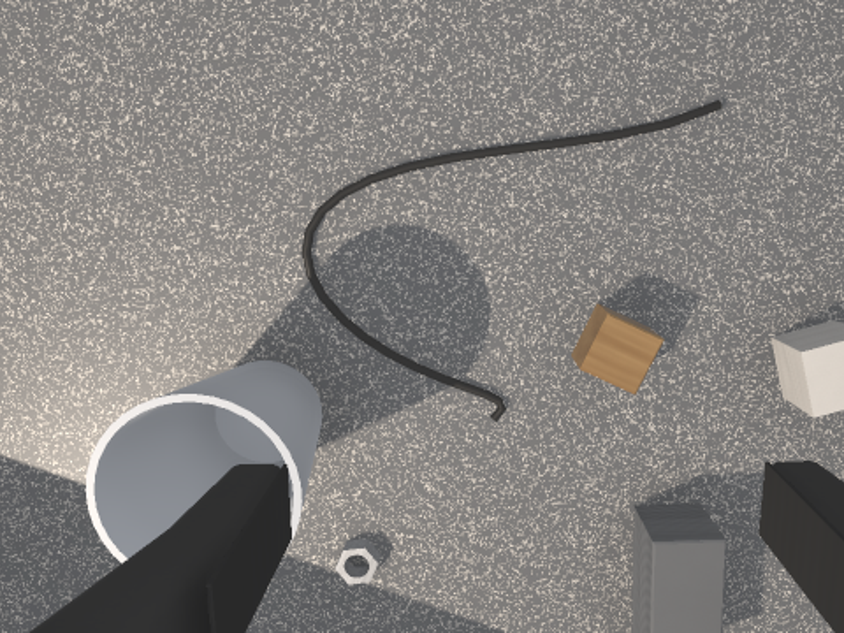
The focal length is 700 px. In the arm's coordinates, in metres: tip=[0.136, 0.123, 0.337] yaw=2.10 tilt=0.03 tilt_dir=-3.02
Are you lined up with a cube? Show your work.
Cube: pixel (616, 349)
Going straight down, the gripper lands at: (485, 280)
Gap right in the image ≈ 0.060 m
Gap up in the image ≈ -0.027 m
Image right, in the arm's axes = (cos(yaw), sin(yaw)) = (cos(2.10), sin(2.10)) = (-0.505, 0.863)
Image up, in the arm's axes = (-sin(yaw), cos(yaw)) = (-0.863, -0.505)
Move = gap right × image right + gap up × image up = 0.060 × (-0.505, 0.863) + (-0.027) × (-0.863, -0.505) = (-0.007, 0.065) m
New position = tip + move = (0.136, 0.123) + (-0.007, 0.065) = (0.129, 0.188) m
Distance to move = √((-0.007)² + 0.065²) = 0.065 m
Lined up (within 0.02 m)? 0.065 ≥ 0.02, so no
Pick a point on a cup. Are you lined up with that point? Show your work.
Cup: pixel (199, 449)
Going straight down, the gripper lands at: (485, 280)
Gap right in the image ≈ -0.135 m
Gap up in the image ≈ -0.076 m
Image right, in the arm's axes = (cos(yaw), sin(yaw)) = (cos(2.10), sin(2.10)) = (-0.505, 0.863)
Image up, in the arm's axes = (-sin(yaw), cos(yaw)) = (-0.863, -0.505)
Move = gap right × image right + gap up × image up = -0.135 × (-0.505, 0.863) + (-0.076) × (-0.863, -0.505) = (0.134, -0.078) m
New position = tip + move = (0.136, 0.123) + (0.134, -0.078) = (0.270, 0.045) m
Distance to move = √(0.134² + (-0.078)²) = 0.155 m
Lined up (within 0.02 m)? 0.155 ≥ 0.02, so no
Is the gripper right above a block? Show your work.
Block: pixel (677, 570)
Going straight down, the gripper lands at: (485, 280)
Gap right in the image ≈ 0.090 m
Gap up in the image ≈ -0.133 m
Image right, in the arm's axes = (cos(yaw), sin(yaw)) = (cos(2.10), sin(2.10)) = (-0.505, 0.863)
Image up, in the arm's axes = (-sin(yaw), cos(yaw)) = (-0.863, -0.505)
Move = gap right × image right + gap up × image up = 0.090 × (-0.505, 0.863) + (-0.133) × (-0.863, -0.505) = (0.069, 0.145) m
New position = tip + move = (0.136, 0.123) + (0.069, 0.145) = (0.205, 0.268) m
Distance to move = √(0.069² + 0.145²) = 0.161 m
Lined up (within 0.02 m)? 0.161 ≥ 0.02, so no
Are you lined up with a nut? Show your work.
Nut: pixel (352, 570)
Going straight down, the gripper lands at: (485, 280)
Gap right in the image ≈ -0.069 m
Gap up in the image ≈ -0.151 m
Image right, in the arm's axes = (cos(yaw), sin(yaw)) = (cos(2.10), sin(2.10)) = (-0.505, 0.863)
Image up, in the arm's axes = (-sin(yaw), cos(yaw)) = (-0.863, -0.505)
Move = gap right × image right + gap up × image up = -0.069 × (-0.505, 0.863) + (-0.151) × (-0.863, -0.505) = (0.165, 0.017) m
New position = tip + move = (0.136, 0.123) + (0.165, 0.017) = (0.301, 0.140) m
Distance to move = √(0.165² + 0.017²) = 0.166 m
Lined up (within 0.02 m)? 0.166 ≥ 0.02, so no
